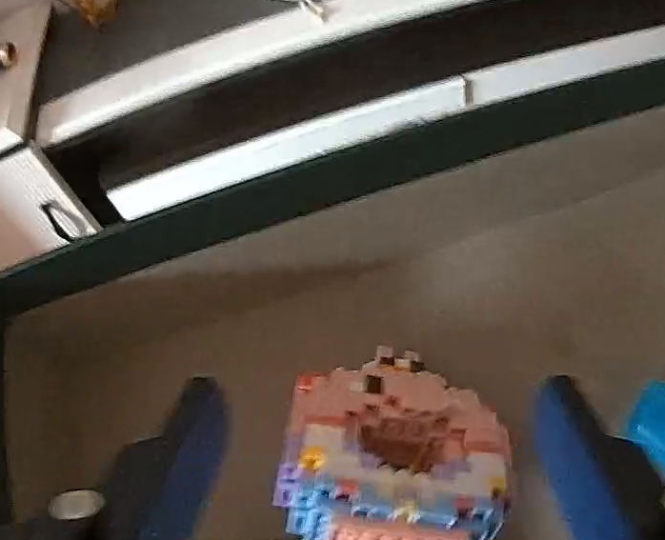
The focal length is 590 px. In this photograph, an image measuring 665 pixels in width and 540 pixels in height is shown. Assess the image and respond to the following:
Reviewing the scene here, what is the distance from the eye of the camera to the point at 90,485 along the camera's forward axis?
15.6 cm

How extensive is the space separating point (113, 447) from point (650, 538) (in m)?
0.15

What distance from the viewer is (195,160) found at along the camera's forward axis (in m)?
0.84

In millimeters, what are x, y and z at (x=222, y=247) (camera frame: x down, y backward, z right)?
(-6, -151, -29)

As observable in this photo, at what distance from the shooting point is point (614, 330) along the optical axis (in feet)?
0.51

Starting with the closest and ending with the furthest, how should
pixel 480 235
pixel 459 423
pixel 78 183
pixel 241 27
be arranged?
pixel 459 423, pixel 480 235, pixel 241 27, pixel 78 183

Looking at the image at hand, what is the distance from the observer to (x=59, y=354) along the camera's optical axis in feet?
0.54

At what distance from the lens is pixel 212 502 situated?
15.3cm

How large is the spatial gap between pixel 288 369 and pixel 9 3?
41.88 inches

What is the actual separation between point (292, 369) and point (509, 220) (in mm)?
78

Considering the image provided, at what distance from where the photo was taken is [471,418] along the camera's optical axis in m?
0.13

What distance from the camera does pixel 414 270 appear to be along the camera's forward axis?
176 millimetres

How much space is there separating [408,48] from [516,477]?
0.81 metres

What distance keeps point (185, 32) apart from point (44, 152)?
274 millimetres

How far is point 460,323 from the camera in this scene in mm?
167

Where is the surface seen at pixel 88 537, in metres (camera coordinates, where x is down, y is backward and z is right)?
(0.038, -0.072, -0.035)

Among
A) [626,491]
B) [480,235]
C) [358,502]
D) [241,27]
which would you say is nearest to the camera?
[626,491]

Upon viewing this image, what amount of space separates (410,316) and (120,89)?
0.73 m

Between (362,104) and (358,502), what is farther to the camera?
(362,104)

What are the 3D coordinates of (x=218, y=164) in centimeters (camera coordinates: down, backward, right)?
(-15.6, -85.7, -17.1)

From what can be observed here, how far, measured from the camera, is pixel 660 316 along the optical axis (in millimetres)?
155

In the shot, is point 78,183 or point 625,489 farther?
point 78,183

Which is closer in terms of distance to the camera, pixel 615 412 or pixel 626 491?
pixel 626 491
